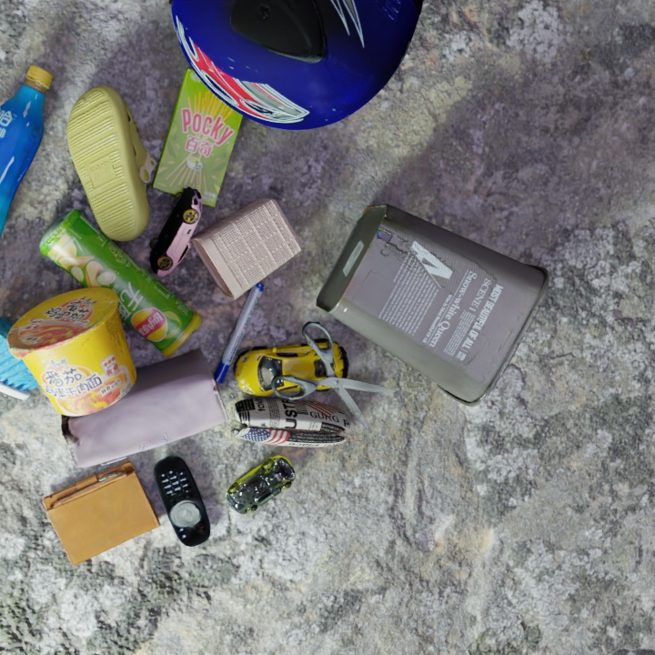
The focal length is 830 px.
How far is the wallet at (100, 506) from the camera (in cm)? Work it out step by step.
Edge pixels: (56, 533), (145, 491)
Actual size across the view ≈ 13.3 cm
Apparent size = sqrt((145 - 56)^2 + (533 - 491)^2) = 98 px
Depth = focal length * actual size / apparent size = 830 * 13.3 / 98 = 112.6 cm
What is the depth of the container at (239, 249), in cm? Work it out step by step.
Edge pixels: (208, 272), (288, 221)
Actual size across the view ≈ 12.1 cm
Apparent size = sqrt((288 - 208)^2 + (272 - 221)^2) = 95 px
Depth = focal length * actual size / apparent size = 830 * 12.1 / 95 = 105.7 cm
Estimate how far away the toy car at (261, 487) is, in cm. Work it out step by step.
Edge pixels: (229, 505), (291, 463)
Actual size across the view ≈ 10.4 cm
Apparent size = sqrt((291 - 229)^2 + (505 - 463)^2) = 75 px
Depth = focal length * actual size / apparent size = 830 * 10.4 / 75 = 115.1 cm
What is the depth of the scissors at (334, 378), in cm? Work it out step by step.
Edge pixels: (279, 375), (368, 426)
Actual size across the view ≈ 13.7 cm
Apparent size = sqrt((368 - 279)^2 + (426 - 375)^2) = 103 px
Depth = focal length * actual size / apparent size = 830 * 13.7 / 103 = 110.4 cm
